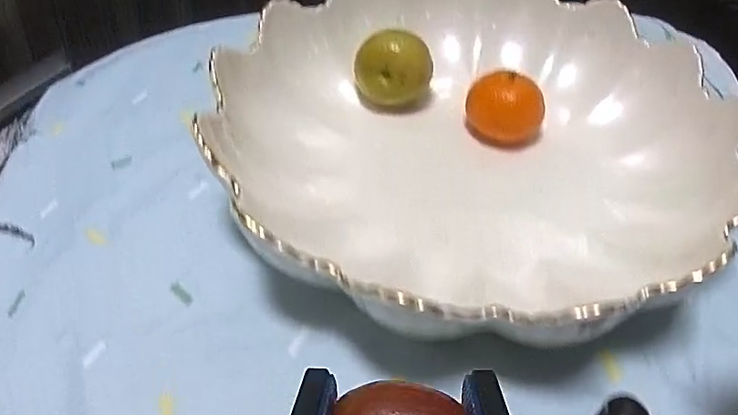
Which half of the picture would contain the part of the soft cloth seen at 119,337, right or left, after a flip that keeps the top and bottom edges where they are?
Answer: right
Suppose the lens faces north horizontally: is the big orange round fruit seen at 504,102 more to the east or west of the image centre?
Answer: east
